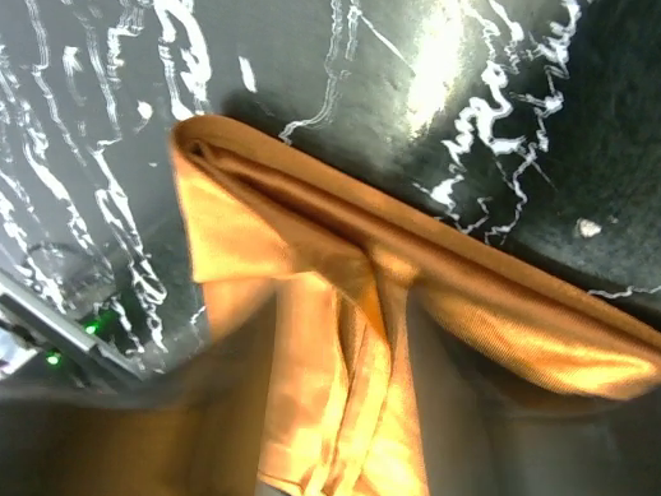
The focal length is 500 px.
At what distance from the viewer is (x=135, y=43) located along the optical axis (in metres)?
0.166

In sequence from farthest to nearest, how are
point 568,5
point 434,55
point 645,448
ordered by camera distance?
point 434,55 > point 568,5 > point 645,448

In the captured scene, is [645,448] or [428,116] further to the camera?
[428,116]

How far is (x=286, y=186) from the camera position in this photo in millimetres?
151

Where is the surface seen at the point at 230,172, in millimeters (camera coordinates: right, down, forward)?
(-31, -24, 156)

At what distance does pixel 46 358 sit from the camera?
1.511 feet

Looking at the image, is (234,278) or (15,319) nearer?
(234,278)

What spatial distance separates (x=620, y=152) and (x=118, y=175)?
7.97 inches

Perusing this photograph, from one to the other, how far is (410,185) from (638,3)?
0.222 feet

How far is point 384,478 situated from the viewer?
251 millimetres

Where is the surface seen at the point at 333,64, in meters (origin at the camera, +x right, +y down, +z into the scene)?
(0.001, -0.048, 0.128)

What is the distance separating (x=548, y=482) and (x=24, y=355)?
55.8 centimetres

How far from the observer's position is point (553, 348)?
127 millimetres

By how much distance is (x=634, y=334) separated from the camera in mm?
121

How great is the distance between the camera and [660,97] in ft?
0.299

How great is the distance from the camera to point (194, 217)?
0.172m

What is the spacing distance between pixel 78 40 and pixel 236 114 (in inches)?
2.94

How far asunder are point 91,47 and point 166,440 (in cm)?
15.6

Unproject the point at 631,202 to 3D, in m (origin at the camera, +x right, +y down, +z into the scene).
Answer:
(0.066, -0.010, 0.106)

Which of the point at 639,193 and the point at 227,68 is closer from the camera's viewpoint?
the point at 639,193

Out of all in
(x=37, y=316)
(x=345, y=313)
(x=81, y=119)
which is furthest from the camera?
(x=37, y=316)

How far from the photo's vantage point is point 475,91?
0.111 meters

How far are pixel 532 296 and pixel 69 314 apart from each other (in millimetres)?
393
